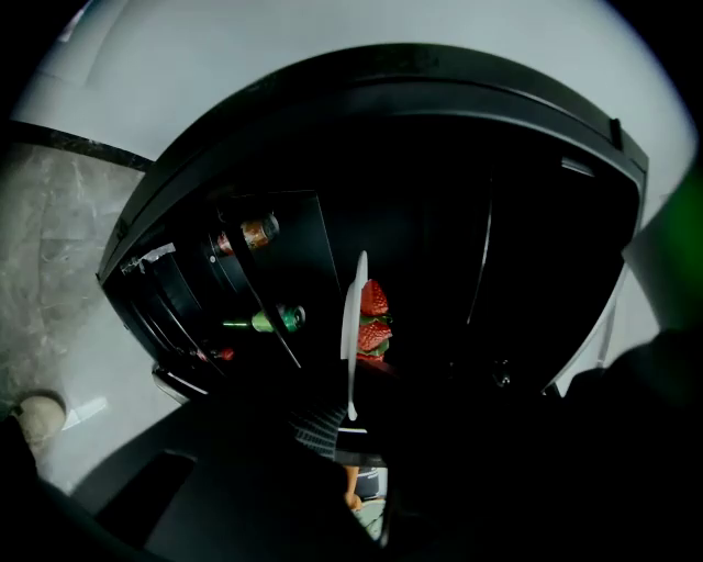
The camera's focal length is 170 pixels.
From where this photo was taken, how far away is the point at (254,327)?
Depth: 350 millimetres.
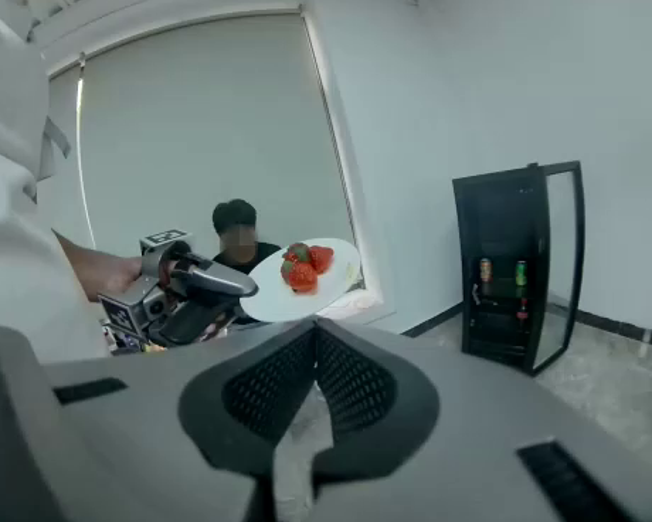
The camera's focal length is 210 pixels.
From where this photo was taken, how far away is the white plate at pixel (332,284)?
Depth: 246 millimetres.
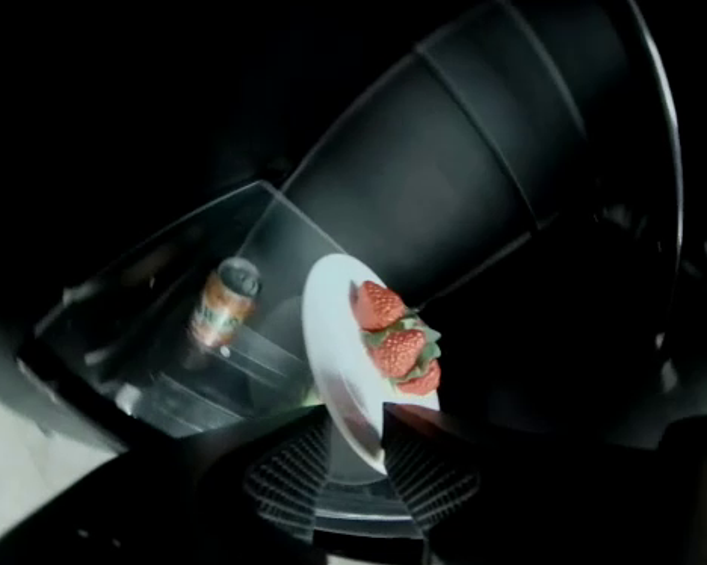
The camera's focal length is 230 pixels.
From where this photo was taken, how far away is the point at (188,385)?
Depth: 241 millimetres.
